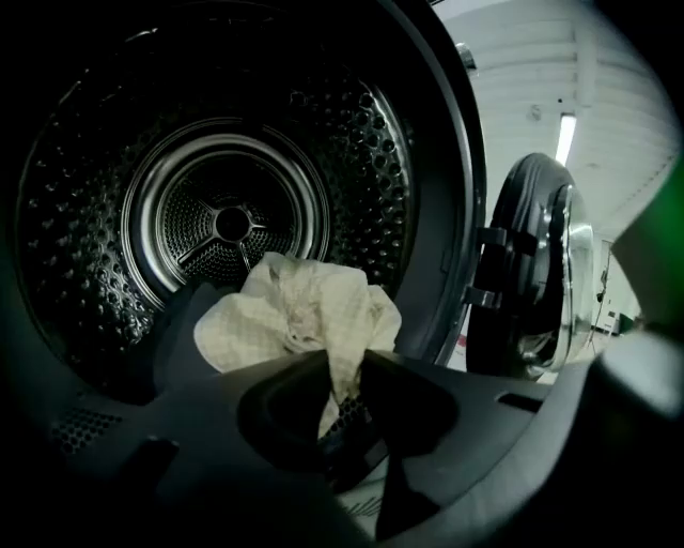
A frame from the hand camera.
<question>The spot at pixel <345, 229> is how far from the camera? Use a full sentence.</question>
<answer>Relative to the camera, the spot at pixel <345, 229> sits at a depth of 45.5 cm.</answer>
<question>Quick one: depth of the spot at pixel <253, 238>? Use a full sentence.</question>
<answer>In camera coordinates, the spot at pixel <253, 238> has a depth of 42.3 cm.</answer>
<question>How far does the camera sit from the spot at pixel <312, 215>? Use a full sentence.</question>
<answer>From the viewpoint of this photo, the spot at pixel <312, 215> is 48.8 cm away.</answer>
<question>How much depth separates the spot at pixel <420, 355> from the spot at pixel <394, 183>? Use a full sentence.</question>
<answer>Along the optical axis, the spot at pixel <394, 183> is offset behind the spot at pixel <420, 355> by 13.6 cm.</answer>
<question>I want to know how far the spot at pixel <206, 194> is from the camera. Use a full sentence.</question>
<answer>The spot at pixel <206, 194> sits 32.1 cm from the camera.</answer>
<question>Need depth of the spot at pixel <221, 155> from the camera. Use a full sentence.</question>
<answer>The estimated depth of the spot at pixel <221, 155> from the camera is 31.2 cm.</answer>
